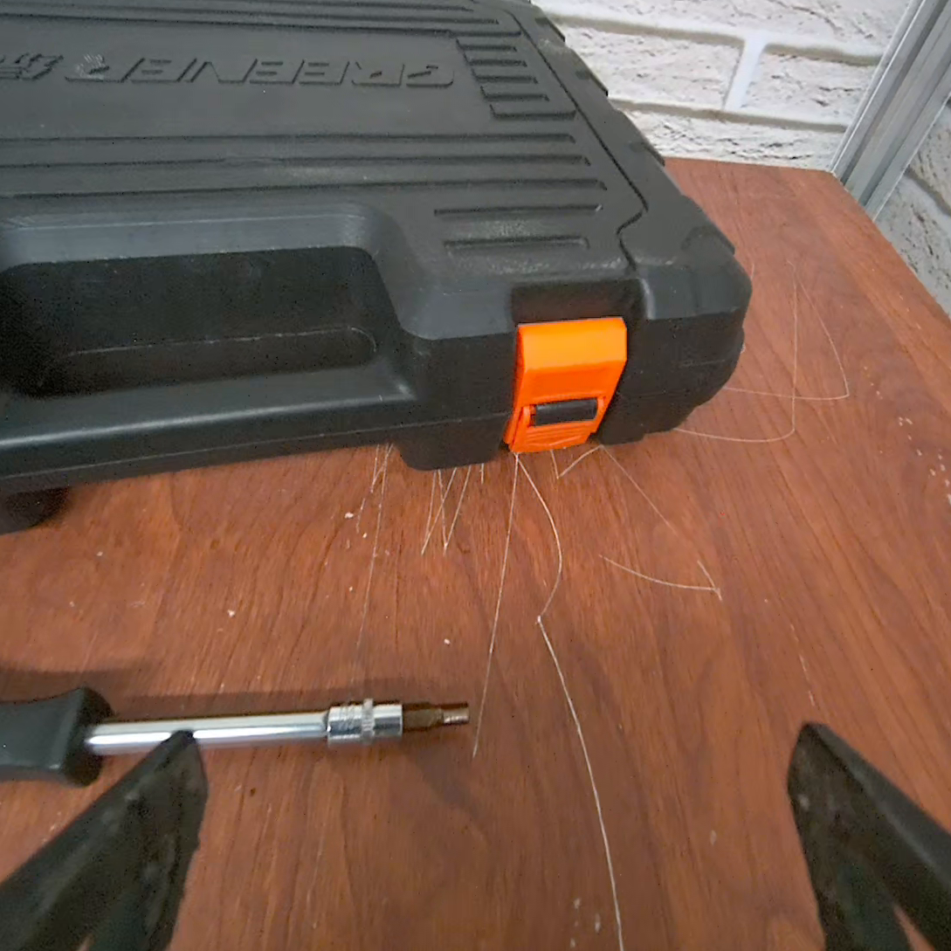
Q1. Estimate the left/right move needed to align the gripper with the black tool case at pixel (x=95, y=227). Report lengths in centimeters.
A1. left: 11.0 cm

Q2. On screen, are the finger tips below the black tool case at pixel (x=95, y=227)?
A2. yes

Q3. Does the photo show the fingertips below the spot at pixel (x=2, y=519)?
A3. yes

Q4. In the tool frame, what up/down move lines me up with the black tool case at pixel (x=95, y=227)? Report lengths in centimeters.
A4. up: 6.2 cm

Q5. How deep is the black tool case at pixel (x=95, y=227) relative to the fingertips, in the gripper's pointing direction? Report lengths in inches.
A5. 4.0 in

